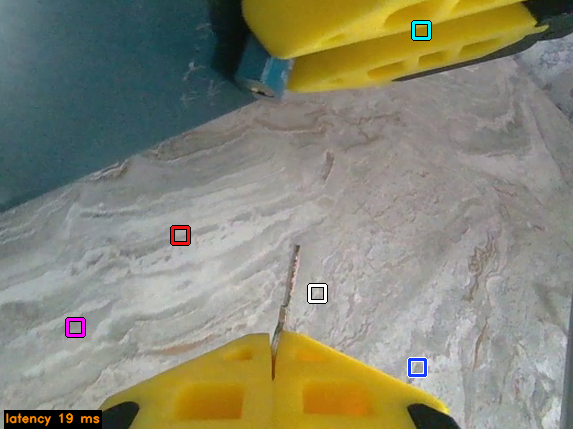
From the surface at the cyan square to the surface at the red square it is 0.119 m.
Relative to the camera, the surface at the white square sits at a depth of 0.200 m.
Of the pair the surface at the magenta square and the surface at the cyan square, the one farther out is the surface at the magenta square.
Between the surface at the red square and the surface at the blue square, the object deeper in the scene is the surface at the blue square.
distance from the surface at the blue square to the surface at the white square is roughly 0.063 m
